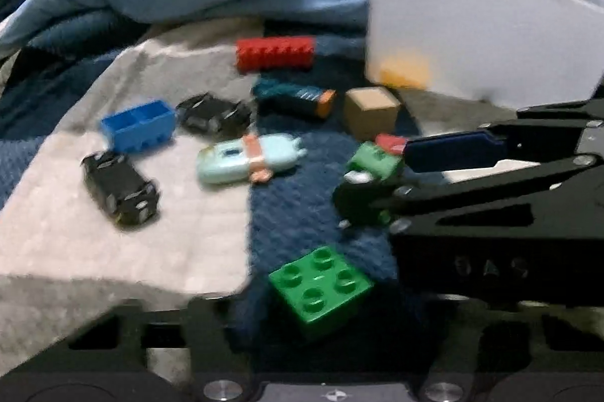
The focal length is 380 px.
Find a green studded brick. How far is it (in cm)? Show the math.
Pixel: (320, 290)
Edges: (288, 310), (357, 268)
Apparent size = sqrt((357 - 288)^2 + (310 - 268)^2) = 81 px
Real size ≈ 3.1 cm
Depth = focal length * real size / apparent size = 380 * 3.1 / 81 = 14.5 cm
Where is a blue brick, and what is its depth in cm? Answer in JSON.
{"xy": [138, 124], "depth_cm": 21.3}
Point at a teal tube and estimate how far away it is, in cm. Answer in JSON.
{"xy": [293, 95], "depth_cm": 27.0}
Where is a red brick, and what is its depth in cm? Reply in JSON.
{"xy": [277, 52], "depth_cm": 32.3}
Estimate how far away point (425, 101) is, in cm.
33.1
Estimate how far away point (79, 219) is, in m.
0.173
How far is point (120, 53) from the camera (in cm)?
33.6
